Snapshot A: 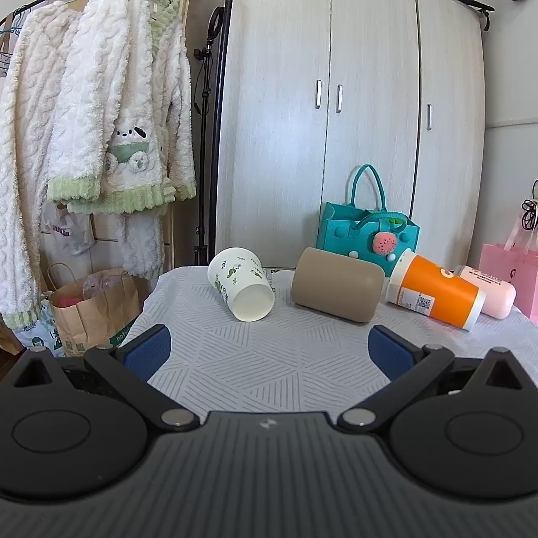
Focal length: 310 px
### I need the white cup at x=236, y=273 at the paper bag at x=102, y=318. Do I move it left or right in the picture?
Left.

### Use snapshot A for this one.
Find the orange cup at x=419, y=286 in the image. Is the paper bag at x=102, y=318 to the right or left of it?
Left.

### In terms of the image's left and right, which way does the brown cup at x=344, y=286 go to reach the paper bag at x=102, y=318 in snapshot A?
Left.

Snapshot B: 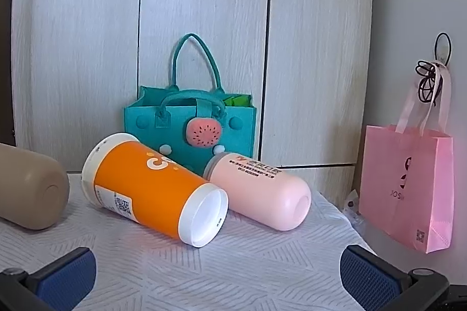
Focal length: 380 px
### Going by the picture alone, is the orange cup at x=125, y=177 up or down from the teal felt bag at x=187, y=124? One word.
Down.

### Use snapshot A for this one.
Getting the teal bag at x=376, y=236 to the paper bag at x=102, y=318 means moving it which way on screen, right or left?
Left.

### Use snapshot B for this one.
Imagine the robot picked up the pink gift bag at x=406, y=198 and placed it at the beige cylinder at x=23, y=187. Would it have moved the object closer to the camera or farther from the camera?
Closer.

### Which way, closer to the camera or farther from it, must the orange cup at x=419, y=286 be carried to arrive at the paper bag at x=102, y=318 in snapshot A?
Farther.

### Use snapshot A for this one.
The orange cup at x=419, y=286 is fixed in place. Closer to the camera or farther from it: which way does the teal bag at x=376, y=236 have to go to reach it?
Closer.

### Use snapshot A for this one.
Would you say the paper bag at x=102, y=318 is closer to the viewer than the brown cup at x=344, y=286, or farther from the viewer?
Farther.

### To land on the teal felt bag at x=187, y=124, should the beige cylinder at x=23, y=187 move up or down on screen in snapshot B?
Up.

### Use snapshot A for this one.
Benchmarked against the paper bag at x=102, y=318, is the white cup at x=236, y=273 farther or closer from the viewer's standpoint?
Closer.

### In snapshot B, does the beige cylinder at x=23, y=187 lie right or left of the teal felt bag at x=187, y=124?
Left.

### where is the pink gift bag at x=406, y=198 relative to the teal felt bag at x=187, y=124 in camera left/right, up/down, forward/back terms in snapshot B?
0.508 m right; 0.166 m down; 0.002 m back.

